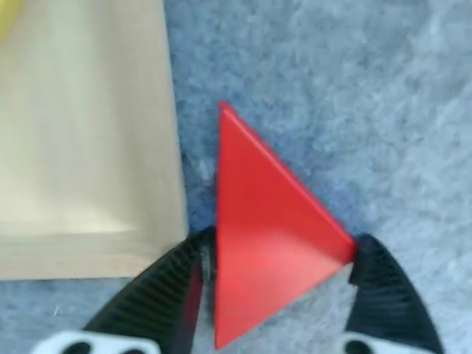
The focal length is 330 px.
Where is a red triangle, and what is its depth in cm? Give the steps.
Pixel: (281, 243)
Edge pixels: (217, 225), (340, 227)
Apparent span = √((340 − 217)² + (227 − 225)²) = 123 px
Physical span ≈ 4.0 cm
Distance from the camera = focal length × physical span ÷ apparent span = 330 × 4.0 ÷ 123 = 10.7 cm
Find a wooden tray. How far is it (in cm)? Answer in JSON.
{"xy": [92, 203], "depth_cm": 11.1}
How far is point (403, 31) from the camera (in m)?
0.089
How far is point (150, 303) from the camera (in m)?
0.086
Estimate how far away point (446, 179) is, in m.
0.107
